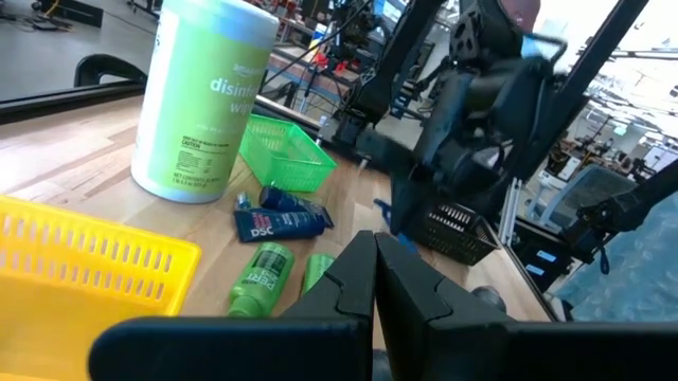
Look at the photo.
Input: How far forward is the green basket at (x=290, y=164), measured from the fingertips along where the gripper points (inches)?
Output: 14.6 in forward.
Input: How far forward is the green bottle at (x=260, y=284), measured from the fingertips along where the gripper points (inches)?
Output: 6.0 in forward.
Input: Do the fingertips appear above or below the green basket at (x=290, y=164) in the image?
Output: In the image, the fingertips are below the green basket at (x=290, y=164).
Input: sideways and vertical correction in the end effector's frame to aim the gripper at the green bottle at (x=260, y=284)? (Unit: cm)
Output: The gripper should go 8.0 cm left and 11.8 cm down.
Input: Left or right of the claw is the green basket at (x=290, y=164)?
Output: Left, as far as I can tell.
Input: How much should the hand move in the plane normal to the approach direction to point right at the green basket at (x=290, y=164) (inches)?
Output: Move 3.2 in left and 2.8 in down.
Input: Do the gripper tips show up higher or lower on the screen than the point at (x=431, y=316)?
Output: In the photo, the gripper tips appear higher than the point at (x=431, y=316).
